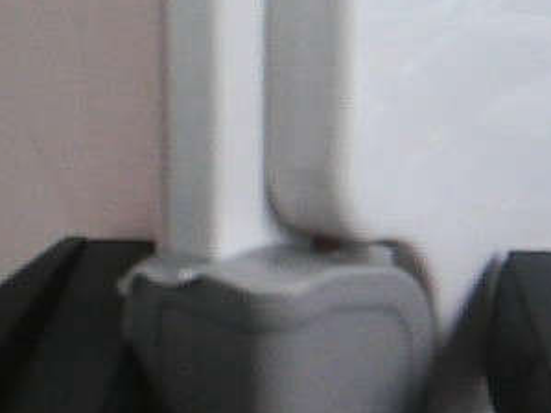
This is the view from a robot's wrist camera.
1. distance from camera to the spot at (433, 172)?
About 100 mm.
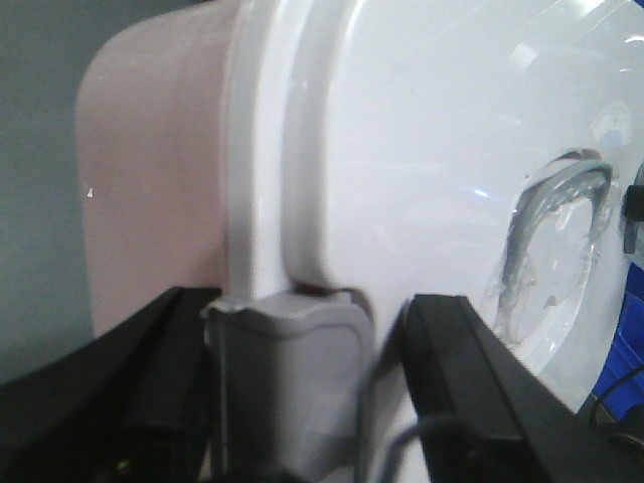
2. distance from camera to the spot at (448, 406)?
About 77 mm.
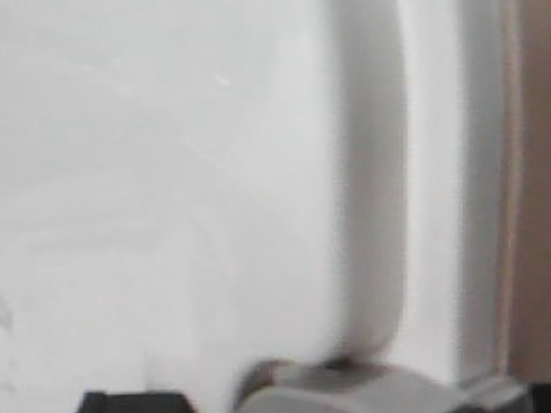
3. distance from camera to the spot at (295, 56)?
About 92 mm.
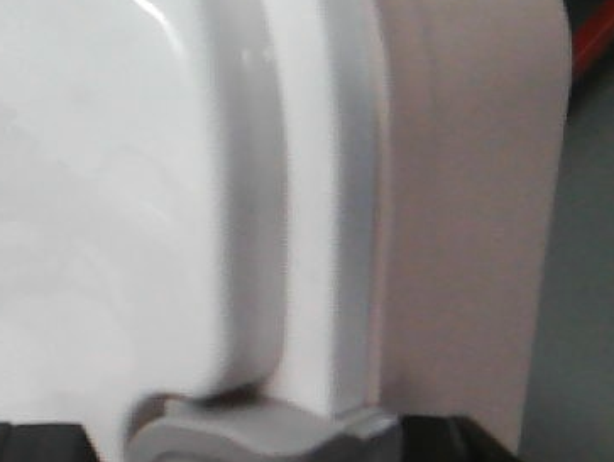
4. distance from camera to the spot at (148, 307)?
About 107 mm.
